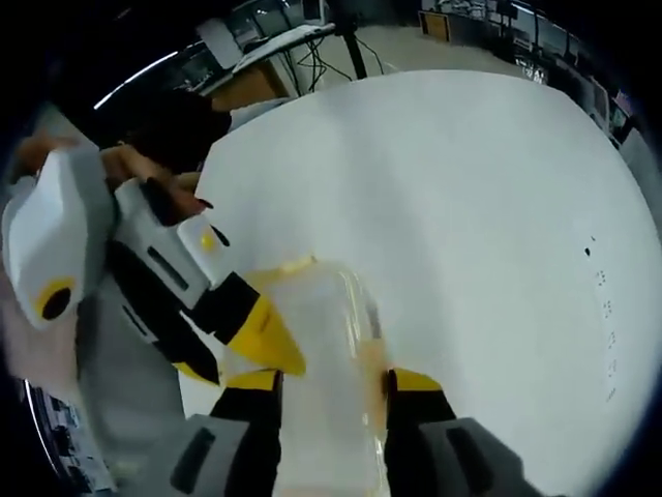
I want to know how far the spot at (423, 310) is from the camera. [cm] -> 18 centimetres
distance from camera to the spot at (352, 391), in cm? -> 17 centimetres
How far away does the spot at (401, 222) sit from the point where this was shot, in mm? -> 213 millimetres
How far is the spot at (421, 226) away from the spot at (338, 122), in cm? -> 23 centimetres
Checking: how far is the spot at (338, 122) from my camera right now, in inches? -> 12 inches
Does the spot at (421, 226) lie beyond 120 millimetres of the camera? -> yes
